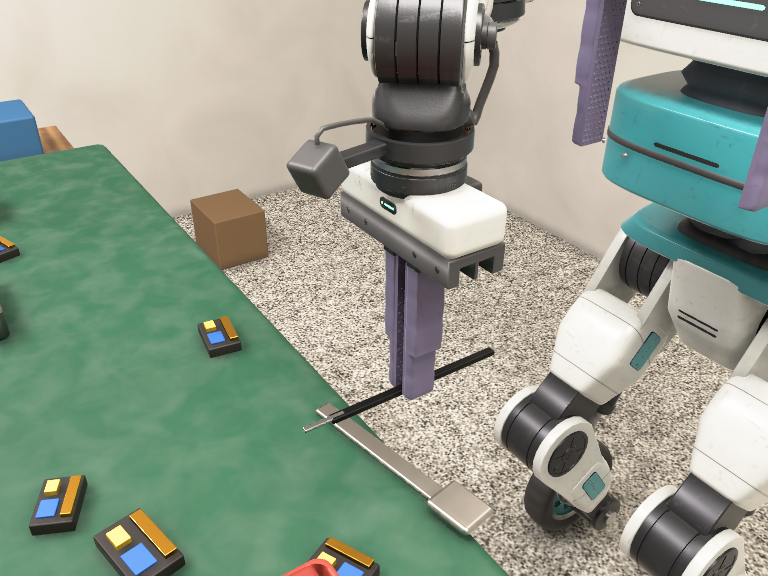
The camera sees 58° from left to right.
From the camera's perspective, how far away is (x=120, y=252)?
3.103ft

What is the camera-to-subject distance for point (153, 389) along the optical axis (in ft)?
2.301

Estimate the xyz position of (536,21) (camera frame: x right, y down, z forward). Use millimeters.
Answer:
(518, -905, 2368)

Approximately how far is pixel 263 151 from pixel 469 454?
1636 millimetres

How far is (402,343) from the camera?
1.752 feet

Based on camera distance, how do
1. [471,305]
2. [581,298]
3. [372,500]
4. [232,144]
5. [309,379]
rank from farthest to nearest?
[232,144] → [471,305] → [581,298] → [309,379] → [372,500]

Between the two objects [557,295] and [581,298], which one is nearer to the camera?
[581,298]

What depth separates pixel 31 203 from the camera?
1.078 m

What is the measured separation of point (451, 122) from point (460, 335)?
164.4 cm

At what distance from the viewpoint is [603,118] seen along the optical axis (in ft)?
1.735

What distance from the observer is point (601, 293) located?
3.594 feet

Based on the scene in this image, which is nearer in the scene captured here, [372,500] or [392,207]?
[392,207]

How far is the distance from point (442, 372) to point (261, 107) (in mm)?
2321

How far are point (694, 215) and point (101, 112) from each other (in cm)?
212.4

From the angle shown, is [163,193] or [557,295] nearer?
[557,295]

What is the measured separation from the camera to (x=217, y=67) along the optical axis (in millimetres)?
2529

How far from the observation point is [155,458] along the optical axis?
621 mm

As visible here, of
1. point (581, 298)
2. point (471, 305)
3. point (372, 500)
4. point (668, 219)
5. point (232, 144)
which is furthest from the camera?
point (232, 144)

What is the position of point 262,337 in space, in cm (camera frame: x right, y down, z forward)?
(-13.6, 5.5, 78.0)

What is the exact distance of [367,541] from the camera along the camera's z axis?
1.794ft

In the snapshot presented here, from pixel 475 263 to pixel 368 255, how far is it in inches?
79.17

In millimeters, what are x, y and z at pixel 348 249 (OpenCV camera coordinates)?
(-126, -137, 2479)

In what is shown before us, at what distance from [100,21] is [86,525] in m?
2.101
